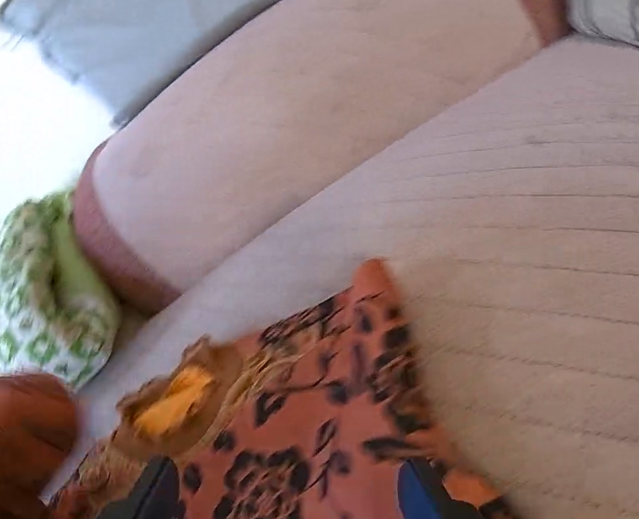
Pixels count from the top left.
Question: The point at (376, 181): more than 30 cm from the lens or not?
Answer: Yes.

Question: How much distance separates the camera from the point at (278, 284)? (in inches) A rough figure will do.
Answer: 15 in from the camera.

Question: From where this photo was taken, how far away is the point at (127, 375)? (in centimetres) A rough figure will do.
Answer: Depth: 45 cm.

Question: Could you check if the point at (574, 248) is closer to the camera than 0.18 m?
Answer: No.

